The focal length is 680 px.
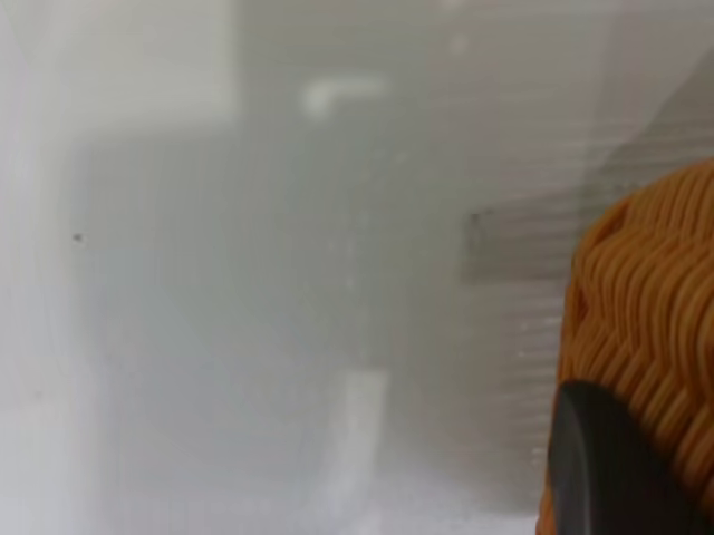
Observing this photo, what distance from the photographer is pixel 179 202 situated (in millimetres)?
171

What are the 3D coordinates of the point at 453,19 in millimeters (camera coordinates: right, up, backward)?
(21, 62, -165)

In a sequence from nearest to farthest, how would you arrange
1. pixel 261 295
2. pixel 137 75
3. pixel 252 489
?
pixel 137 75, pixel 261 295, pixel 252 489

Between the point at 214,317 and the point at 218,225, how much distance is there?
0.083 ft

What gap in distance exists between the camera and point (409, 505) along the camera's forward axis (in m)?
0.212

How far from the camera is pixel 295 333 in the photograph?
0.614 ft

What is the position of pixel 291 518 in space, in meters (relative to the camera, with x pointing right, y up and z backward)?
(-0.022, -0.074, -0.207)

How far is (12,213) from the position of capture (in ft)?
0.551

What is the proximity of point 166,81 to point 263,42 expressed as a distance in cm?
2.4

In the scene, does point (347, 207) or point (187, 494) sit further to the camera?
point (187, 494)

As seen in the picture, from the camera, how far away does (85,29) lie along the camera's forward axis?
0.155m

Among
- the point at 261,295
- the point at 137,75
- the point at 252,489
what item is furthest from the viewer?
the point at 252,489

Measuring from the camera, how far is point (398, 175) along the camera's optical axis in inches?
6.93

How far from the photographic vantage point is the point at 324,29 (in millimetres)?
162

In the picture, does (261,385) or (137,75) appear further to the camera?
(261,385)

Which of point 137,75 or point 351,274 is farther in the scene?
point 351,274

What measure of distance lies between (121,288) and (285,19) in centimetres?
7.8

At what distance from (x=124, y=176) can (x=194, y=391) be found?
0.061m

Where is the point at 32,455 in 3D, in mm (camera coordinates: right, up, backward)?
(-91, -50, -190)

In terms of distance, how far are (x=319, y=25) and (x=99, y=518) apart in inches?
5.89

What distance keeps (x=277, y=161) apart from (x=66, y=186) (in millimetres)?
51

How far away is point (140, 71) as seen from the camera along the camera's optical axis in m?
0.160

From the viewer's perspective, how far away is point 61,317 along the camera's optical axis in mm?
177
